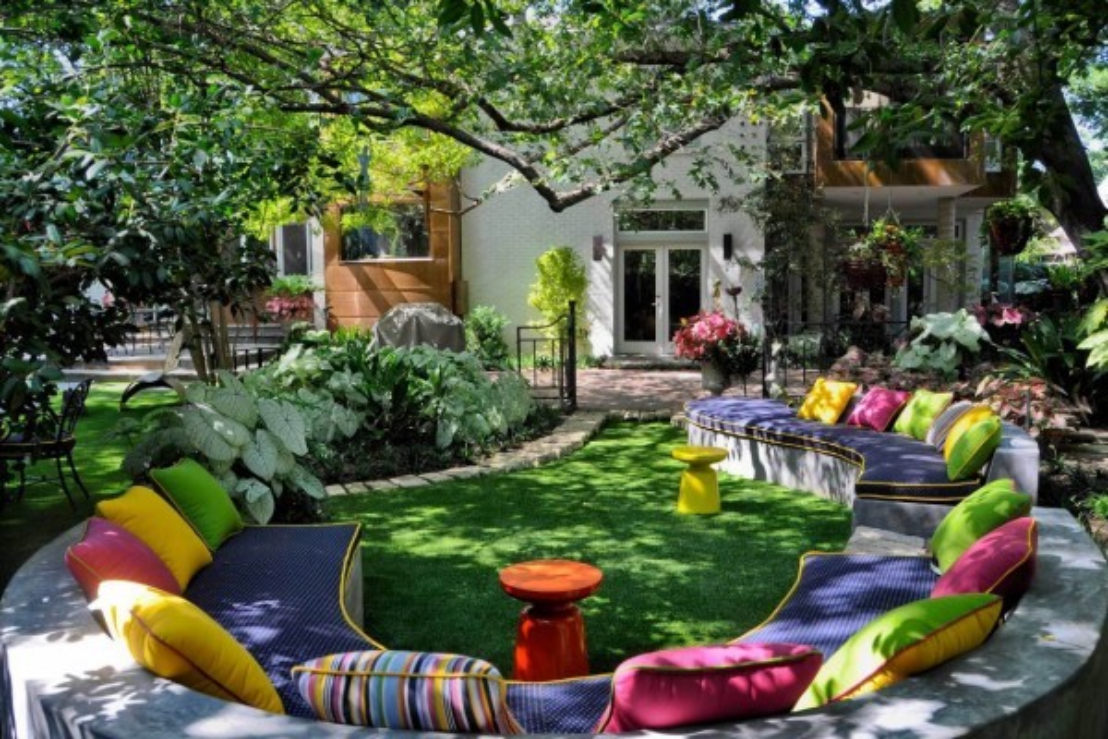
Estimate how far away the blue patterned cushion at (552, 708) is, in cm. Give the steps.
Edges: (508, 707), (611, 699)
Real size ≈ 33.1 cm
Size in pixels = √((611 - 508)² + (707 - 699)²) = 103 px
Focal length ≈ 1000 px
Depth = focal length × real size / size in pixels = 1000 × 33.1 / 103 = 321.4 cm
